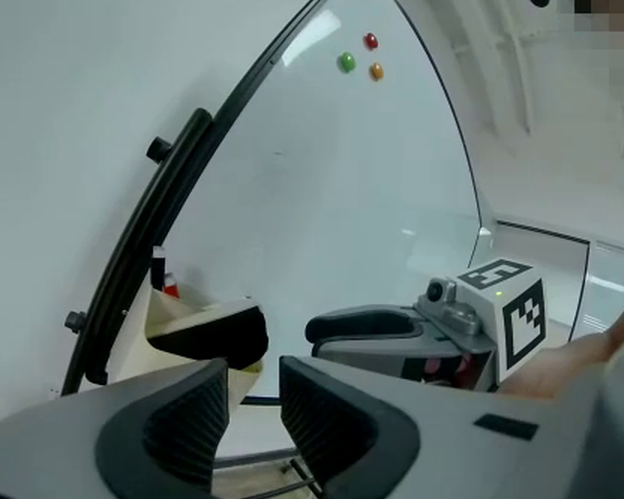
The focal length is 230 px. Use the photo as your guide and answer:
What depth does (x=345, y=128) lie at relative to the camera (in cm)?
32.7

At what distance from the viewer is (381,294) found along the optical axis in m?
0.505

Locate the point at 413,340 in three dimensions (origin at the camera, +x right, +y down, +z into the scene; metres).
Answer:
(0.074, 0.064, 0.157)

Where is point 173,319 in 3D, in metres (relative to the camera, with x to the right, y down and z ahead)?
(-0.112, 0.060, 0.158)

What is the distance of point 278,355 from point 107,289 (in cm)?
26.7

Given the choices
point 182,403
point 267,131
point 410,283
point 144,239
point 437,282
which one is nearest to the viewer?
point 182,403

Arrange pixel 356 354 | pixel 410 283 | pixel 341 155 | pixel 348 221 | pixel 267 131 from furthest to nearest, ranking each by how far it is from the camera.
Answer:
pixel 410 283 → pixel 348 221 → pixel 341 155 → pixel 267 131 → pixel 356 354

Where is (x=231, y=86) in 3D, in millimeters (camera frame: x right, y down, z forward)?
(-78, -182, 206)

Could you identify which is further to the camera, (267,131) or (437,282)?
(267,131)

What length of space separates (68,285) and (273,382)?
0.338m

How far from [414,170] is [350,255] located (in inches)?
10.56

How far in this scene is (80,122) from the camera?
0.395 feet

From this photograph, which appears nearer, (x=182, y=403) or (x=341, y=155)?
(x=182, y=403)

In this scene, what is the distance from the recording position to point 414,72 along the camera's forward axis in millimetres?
450

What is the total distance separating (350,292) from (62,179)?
0.444 m

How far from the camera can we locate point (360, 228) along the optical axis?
1.300 feet

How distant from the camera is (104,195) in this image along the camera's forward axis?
0.151 m

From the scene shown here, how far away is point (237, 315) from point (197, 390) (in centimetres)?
11.4

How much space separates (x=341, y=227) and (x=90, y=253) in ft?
1.091

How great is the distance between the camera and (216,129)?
0.203 meters

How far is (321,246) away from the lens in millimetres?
342

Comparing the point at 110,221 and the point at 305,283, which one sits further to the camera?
the point at 305,283

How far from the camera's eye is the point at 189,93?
7.12 inches
